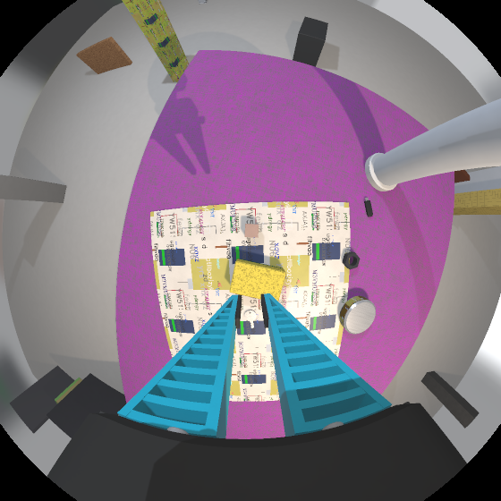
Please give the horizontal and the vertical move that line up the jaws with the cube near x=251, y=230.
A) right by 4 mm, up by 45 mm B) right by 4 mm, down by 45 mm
A

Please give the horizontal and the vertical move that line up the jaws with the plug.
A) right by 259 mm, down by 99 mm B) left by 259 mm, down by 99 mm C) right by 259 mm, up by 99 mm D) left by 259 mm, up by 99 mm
C

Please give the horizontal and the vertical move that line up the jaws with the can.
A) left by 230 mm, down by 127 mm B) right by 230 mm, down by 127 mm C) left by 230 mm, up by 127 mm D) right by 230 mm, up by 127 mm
B

